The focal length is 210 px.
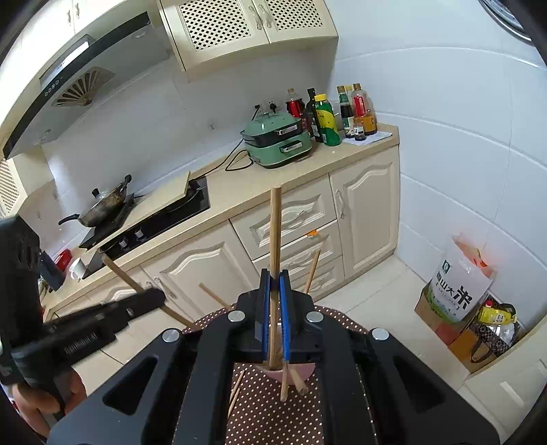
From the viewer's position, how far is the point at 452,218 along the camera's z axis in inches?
25.54

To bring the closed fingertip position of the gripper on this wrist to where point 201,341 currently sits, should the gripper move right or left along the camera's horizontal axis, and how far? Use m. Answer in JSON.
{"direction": "left", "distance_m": 0.026}

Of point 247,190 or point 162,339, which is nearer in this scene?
point 162,339

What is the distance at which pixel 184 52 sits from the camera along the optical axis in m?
0.57

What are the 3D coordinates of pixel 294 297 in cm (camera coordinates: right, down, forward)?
(1.0, 3.4, 9.3)

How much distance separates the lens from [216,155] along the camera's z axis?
44.36 inches

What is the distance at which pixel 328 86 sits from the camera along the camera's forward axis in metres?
1.02

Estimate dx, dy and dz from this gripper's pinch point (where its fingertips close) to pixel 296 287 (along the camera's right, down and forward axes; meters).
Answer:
(0.115, 0.277, 0.877)

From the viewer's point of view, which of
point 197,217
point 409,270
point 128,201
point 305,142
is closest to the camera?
point 197,217

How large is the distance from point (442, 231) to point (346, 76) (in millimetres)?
887

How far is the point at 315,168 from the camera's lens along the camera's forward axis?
0.73m

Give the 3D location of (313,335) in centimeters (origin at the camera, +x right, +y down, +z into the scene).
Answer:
(1.6, 4.3, 7.3)

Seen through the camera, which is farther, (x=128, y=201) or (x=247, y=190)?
(x=128, y=201)

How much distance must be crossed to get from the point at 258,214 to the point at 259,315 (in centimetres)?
67.0

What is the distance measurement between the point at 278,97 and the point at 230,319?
4.075ft

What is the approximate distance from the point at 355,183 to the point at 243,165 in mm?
536

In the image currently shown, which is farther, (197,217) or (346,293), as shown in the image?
(346,293)

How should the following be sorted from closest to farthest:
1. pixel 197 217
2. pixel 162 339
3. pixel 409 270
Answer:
pixel 162 339 → pixel 197 217 → pixel 409 270

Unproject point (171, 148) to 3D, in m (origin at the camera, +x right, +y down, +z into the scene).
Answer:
(-0.564, -0.417, 1.030)

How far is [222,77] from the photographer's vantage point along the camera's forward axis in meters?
0.92

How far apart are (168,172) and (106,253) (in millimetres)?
571

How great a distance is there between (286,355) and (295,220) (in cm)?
75.0

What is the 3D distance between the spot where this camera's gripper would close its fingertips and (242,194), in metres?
0.64

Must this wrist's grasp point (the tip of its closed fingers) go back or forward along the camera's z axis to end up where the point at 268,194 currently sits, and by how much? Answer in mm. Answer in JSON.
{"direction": "forward", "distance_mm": 587}

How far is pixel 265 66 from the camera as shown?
37.35 inches

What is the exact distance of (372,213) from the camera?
938mm

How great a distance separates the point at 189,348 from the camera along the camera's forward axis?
0.06 meters
